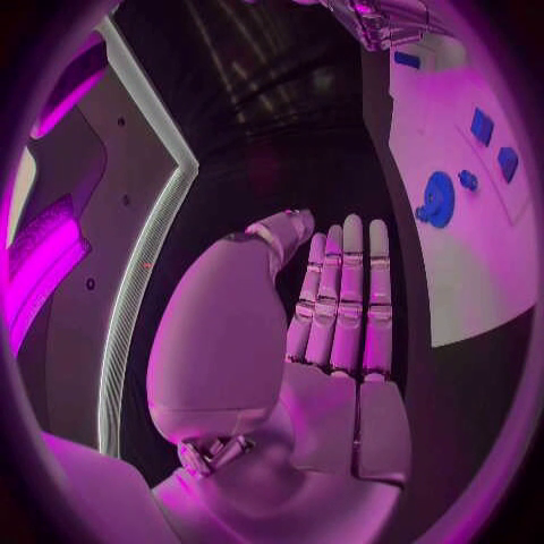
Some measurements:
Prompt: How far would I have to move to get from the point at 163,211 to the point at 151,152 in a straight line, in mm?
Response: 523 mm

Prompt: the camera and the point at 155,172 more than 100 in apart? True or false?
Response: false

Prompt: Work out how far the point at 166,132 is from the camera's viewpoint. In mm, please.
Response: 1093 mm

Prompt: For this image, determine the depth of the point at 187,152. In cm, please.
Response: 136.3 cm

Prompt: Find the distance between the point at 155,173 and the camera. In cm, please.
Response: 117.5 cm

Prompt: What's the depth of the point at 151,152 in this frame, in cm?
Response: 105.4 cm

